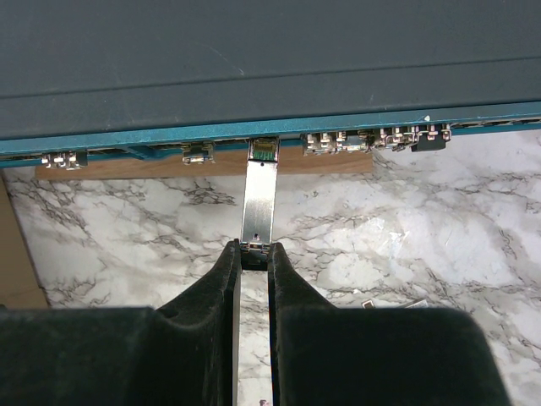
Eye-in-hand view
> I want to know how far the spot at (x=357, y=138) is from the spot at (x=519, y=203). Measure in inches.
15.3
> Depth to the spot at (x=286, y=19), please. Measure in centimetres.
12.1
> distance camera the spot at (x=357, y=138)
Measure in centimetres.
14.3
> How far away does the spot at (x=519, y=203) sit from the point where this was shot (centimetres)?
41.5
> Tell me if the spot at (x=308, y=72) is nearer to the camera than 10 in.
Yes.
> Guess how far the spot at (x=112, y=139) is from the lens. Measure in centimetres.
12.2
